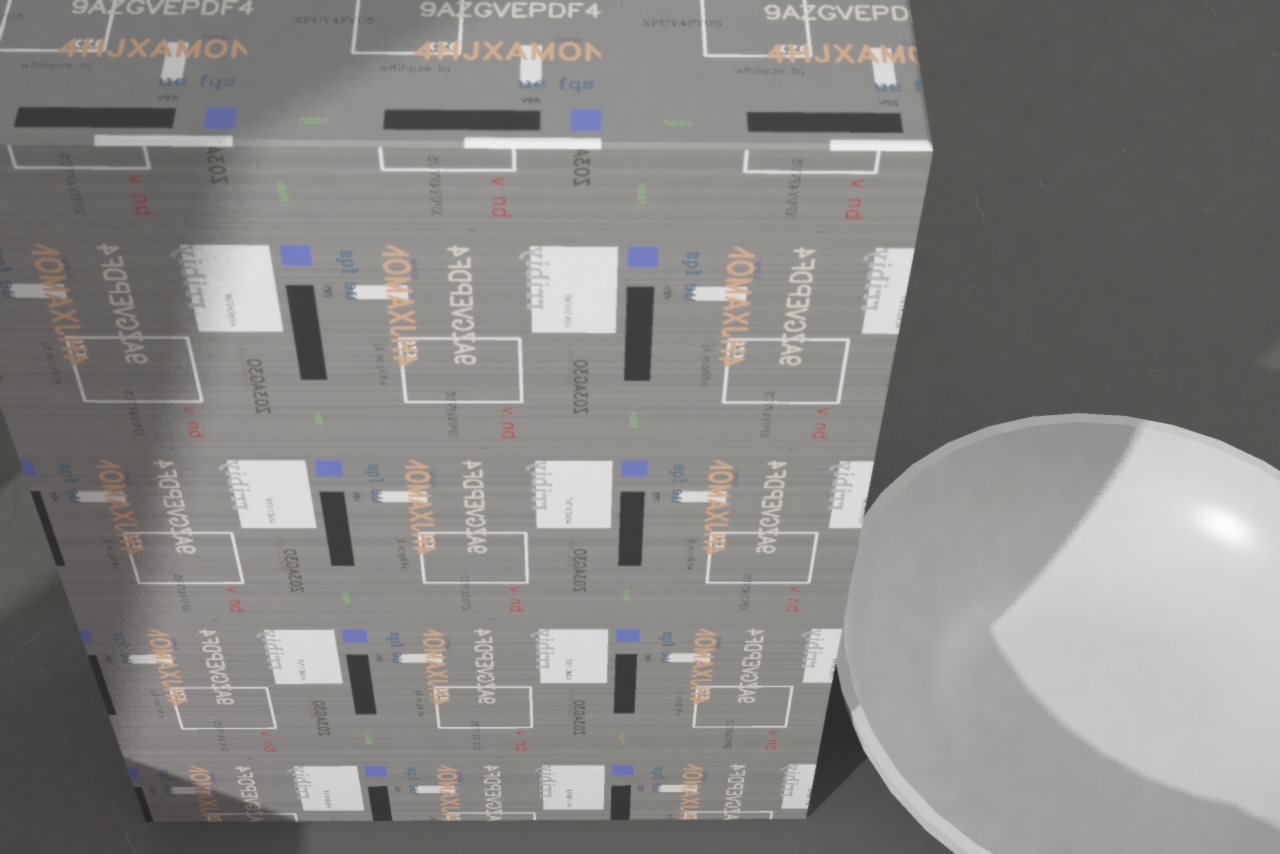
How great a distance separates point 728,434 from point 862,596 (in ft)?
0.470

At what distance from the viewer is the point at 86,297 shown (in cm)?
34.2

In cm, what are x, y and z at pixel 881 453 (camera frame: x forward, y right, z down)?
(56.8, 6.9, 0.8)

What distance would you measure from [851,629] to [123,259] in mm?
228

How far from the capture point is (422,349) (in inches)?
13.94

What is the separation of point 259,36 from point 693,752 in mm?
210

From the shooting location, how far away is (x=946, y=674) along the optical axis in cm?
51.7

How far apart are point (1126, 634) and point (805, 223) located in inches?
9.34

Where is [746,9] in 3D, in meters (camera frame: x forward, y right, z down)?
(0.339, 0.018, -0.071)

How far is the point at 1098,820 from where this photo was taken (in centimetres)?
49.2

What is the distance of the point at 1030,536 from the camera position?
0.537 m

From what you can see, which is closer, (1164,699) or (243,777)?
(243,777)

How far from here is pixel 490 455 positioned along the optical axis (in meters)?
0.378

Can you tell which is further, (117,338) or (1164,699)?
(1164,699)

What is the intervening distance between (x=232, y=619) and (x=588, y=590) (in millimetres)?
76

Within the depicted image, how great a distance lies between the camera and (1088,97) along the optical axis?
0.666 meters

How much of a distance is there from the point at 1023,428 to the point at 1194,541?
2.22 inches

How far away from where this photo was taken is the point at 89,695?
0.511m

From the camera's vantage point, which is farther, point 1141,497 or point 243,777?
point 1141,497

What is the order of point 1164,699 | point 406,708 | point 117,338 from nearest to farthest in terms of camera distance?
point 117,338, point 406,708, point 1164,699

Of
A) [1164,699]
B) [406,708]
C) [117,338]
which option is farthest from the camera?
[1164,699]

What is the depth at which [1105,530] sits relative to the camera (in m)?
0.538

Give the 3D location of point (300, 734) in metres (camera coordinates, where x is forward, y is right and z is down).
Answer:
(0.457, -0.078, 0.071)
